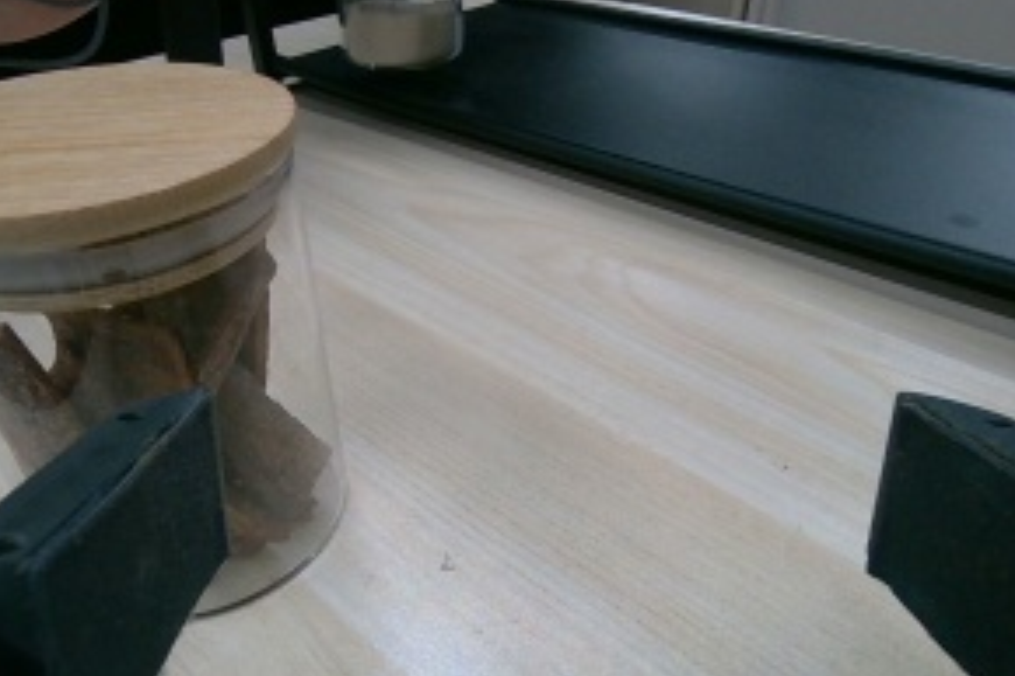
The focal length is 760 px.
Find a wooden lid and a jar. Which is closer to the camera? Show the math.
Wooden lid: pixel (47, 162), depth ≈ 10.6 cm
Jar: pixel (390, 22), depth ≈ 34.6 cm
Compare the depths: 10.6 < 34.6
Closer to the camera: wooden lid
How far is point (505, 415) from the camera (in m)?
0.196
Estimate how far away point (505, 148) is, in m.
0.337
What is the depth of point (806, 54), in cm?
40.2
